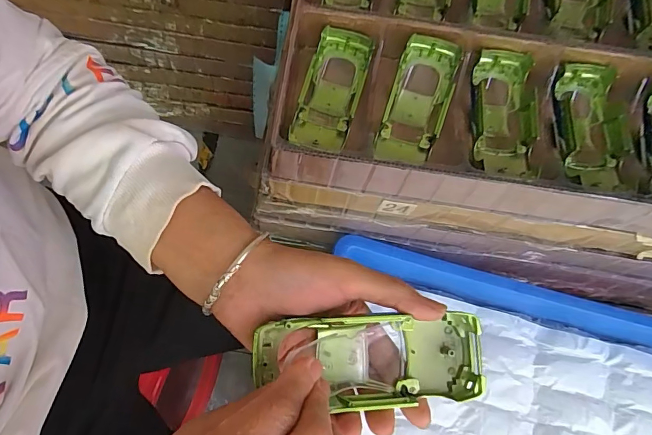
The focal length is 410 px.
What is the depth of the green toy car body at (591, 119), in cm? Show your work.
Opposite edges: (582, 63), (591, 189)
Real span ≈ 12.0 cm
Span in the image = √((591 − 582)² + (189 − 63)²) = 126 px
Depth = focal length × real span ÷ span in the image = 410 × 12.0 ÷ 126 = 39.0 cm
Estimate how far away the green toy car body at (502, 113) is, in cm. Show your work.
Opposite edges: (502, 50), (504, 176)
Real span ≈ 12.0 cm
Span in the image = √((504 − 502)² + (176 − 50)²) = 126 px
Depth = focal length × real span ÷ span in the image = 410 × 12.0 ÷ 126 = 39.0 cm
